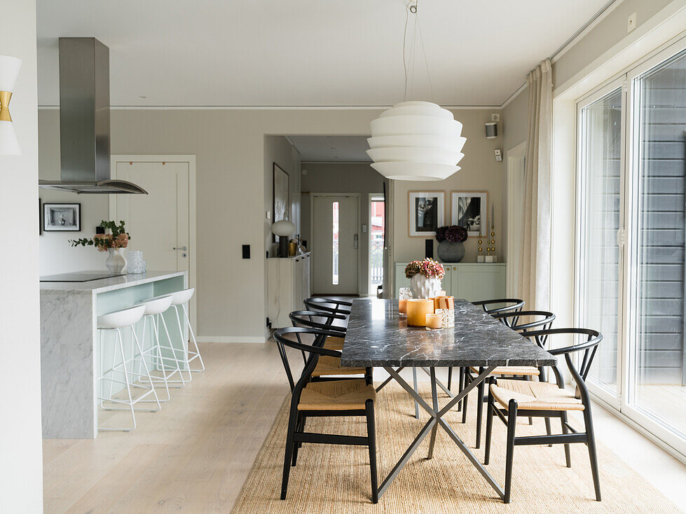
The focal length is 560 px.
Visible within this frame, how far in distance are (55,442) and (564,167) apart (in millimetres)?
4129

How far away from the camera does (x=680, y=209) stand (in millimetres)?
3071

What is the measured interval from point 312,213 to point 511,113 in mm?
6073

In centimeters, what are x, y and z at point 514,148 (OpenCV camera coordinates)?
(176, -111, 566)

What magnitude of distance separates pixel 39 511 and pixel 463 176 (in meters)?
5.15

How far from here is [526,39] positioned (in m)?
4.09

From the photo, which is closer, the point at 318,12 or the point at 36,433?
the point at 36,433

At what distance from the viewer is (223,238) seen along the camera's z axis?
645 cm

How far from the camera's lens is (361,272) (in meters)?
11.4

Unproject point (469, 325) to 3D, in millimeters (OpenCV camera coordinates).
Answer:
(698, 382, 3069)

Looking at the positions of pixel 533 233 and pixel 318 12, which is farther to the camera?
pixel 533 233

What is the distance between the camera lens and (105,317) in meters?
3.57

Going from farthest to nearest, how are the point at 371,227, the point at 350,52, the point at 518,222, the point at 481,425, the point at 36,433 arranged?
the point at 371,227 → the point at 518,222 → the point at 350,52 → the point at 481,425 → the point at 36,433

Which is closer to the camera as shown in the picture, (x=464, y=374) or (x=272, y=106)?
(x=464, y=374)

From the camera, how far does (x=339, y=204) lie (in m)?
11.3

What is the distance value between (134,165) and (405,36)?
3777mm

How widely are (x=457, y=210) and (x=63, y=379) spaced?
4.34 m

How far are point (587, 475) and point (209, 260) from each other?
4.75 m

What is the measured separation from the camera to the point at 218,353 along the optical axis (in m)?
5.93

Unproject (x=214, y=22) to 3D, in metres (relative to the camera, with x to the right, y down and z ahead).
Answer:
(-0.88, -1.62, 3.87)

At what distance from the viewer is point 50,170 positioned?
6.39 meters

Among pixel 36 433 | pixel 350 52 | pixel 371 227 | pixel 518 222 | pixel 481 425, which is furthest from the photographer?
pixel 371 227

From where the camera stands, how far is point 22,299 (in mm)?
2157
